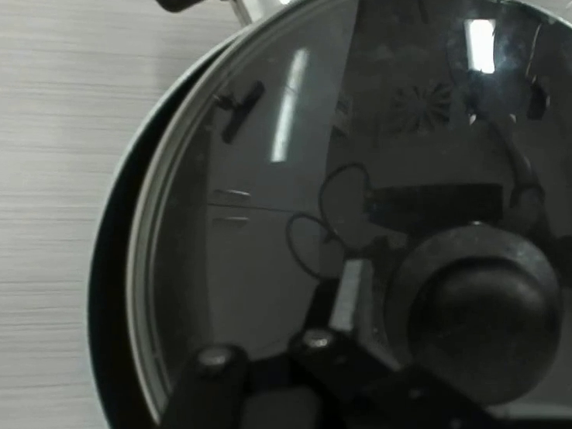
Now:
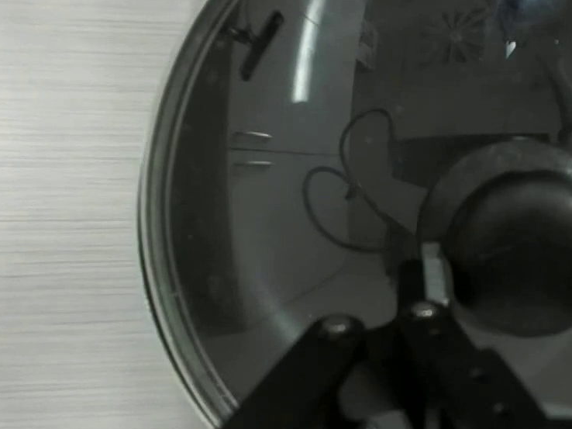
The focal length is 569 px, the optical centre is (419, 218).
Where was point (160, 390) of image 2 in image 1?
out of view
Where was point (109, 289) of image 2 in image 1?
[57, 352]
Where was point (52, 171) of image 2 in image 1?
[2, 232]
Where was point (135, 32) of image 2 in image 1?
[94, 95]
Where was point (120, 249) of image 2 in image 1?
[70, 310]
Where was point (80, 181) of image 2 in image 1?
[31, 242]
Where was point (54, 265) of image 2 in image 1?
[0, 328]
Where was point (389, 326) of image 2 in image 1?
on the gripper
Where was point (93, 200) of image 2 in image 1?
[44, 261]
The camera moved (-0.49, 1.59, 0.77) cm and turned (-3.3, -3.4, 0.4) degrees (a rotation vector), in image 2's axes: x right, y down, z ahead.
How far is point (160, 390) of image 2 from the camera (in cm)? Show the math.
Same point in image 1: out of view, so can't triangulate
Depth by eye: about 31.7 cm
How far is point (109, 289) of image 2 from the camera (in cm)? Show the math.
Same point in image 1: (57, 352)
Lens distortion: small
With the camera's turn undone = (57, 352) rotated by (3.3, 3.4, -0.4) degrees = (107, 316)
Parallax in y = 316 - 289 = 27 px
Pixels from centre = 316 - 218 = 98 px
Depth = (focal length * move down - pixels from centre * move ahead) / parallax = (569 * 1.59 - 98 * 0.77) / 27 = (904.71 - 75.46) / 27 = 829.25 / 27 = 30.7 cm
